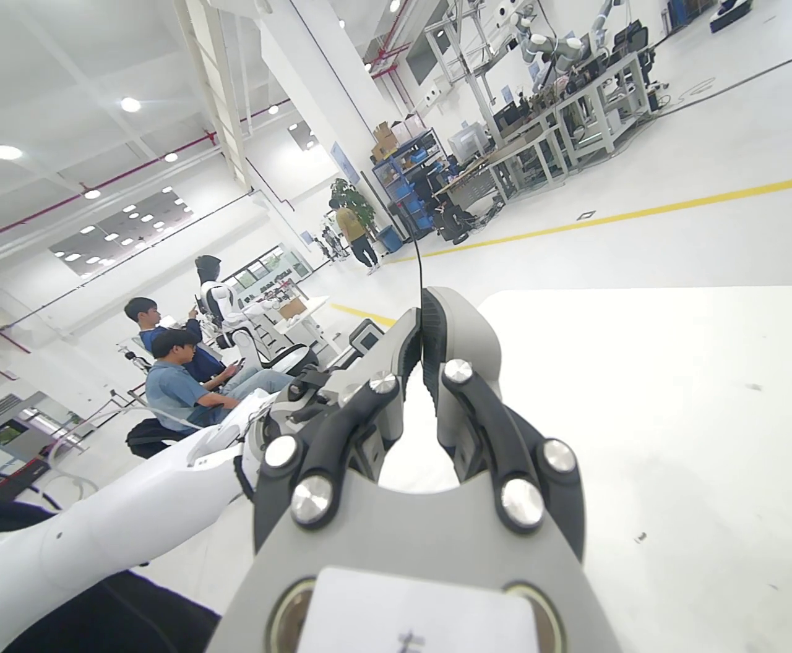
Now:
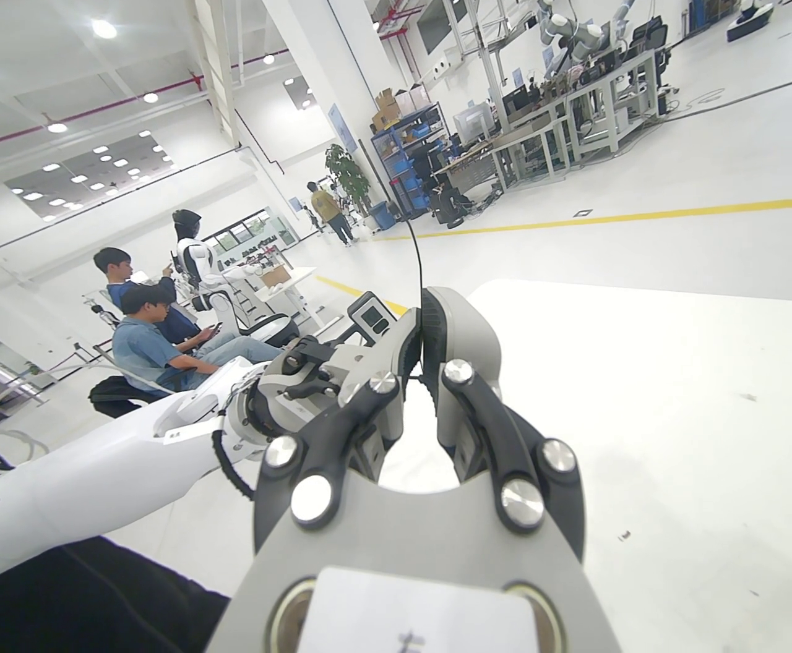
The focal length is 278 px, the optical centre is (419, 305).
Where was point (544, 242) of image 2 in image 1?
[550, 247]
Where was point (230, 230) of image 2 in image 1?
[248, 268]
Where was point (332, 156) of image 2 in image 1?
[337, 189]
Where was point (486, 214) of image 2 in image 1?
[490, 227]
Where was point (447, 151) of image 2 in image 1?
[446, 172]
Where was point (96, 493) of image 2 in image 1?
[142, 522]
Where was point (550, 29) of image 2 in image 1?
[531, 49]
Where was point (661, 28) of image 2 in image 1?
[641, 31]
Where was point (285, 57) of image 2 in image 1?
[288, 106]
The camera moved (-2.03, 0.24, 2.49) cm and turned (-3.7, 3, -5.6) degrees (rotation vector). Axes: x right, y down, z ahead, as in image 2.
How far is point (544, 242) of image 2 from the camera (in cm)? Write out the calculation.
In image 1: (550, 247)
Lens distortion: small
Corrected for the turn = (550, 247) rotated by (3.7, -3, 5.6) degrees = (540, 242)
Shift in x = 540 - 544 = -4 px, too small to triangulate
Depth ≈ 231.3 cm
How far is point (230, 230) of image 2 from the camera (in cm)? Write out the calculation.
In image 1: (248, 268)
Lens distortion: small
Corrected for the turn = (248, 268) rotated by (3.7, -3, 5.6) degrees = (230, 230)
Shift in x = 230 - 230 = 0 px, too small to triangulate
Depth ≈ 562.3 cm
